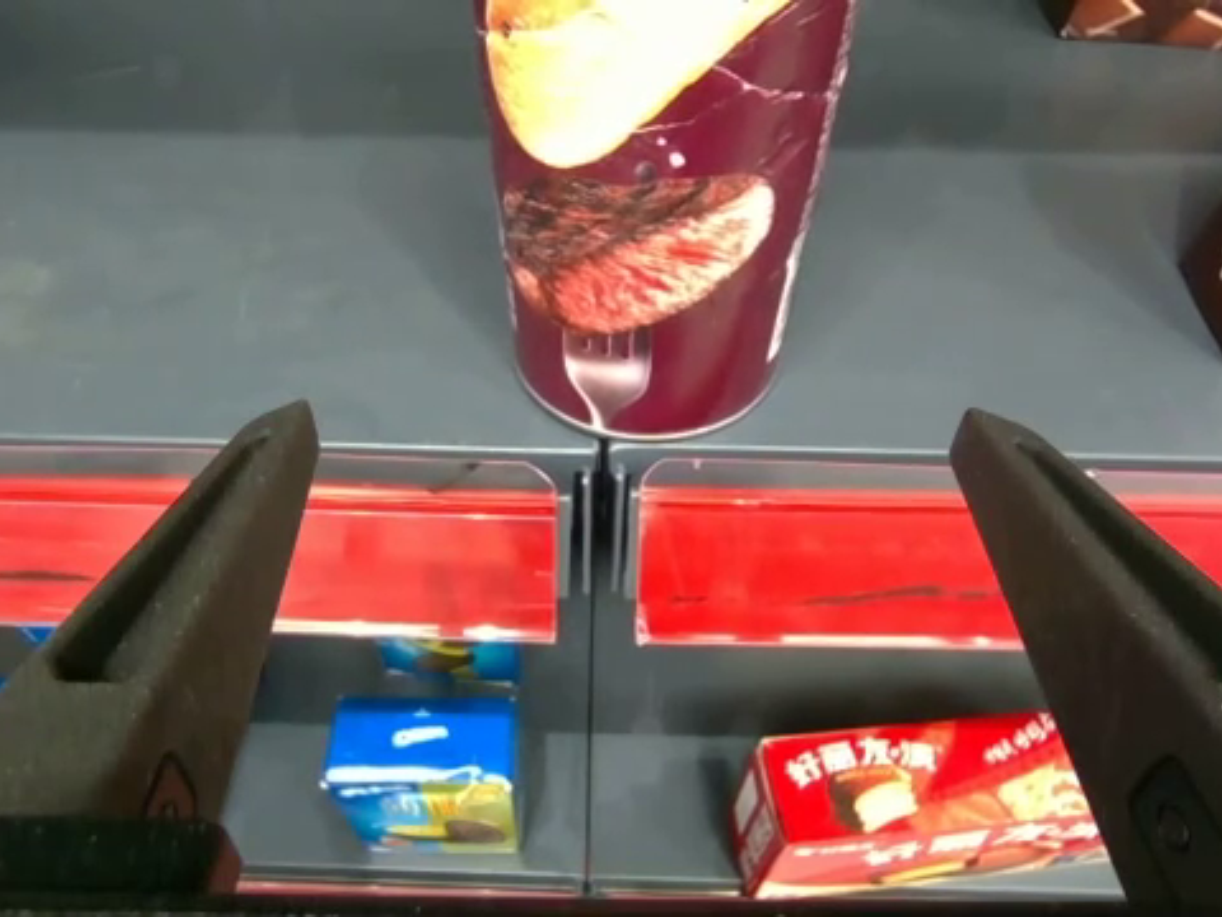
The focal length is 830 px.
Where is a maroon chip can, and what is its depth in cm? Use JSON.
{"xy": [663, 98], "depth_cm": 13.3}
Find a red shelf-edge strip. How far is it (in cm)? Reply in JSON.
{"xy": [770, 564], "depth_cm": 19.2}
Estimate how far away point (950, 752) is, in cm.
43.9
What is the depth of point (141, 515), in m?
0.20
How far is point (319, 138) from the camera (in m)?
0.28
